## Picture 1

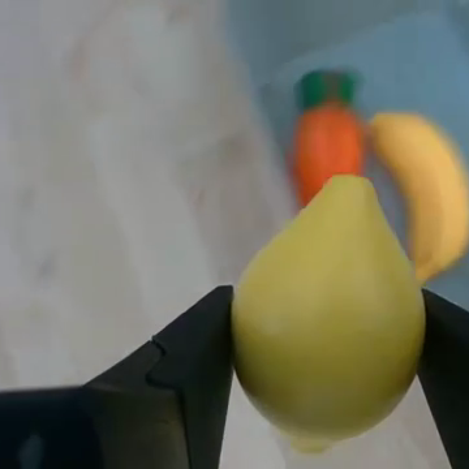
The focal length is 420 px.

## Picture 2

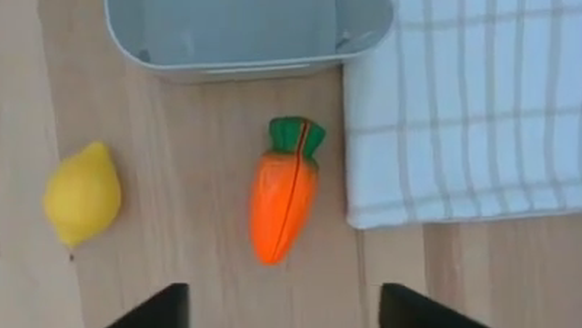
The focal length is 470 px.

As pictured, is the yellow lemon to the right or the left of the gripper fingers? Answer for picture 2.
left
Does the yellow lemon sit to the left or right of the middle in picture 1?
right
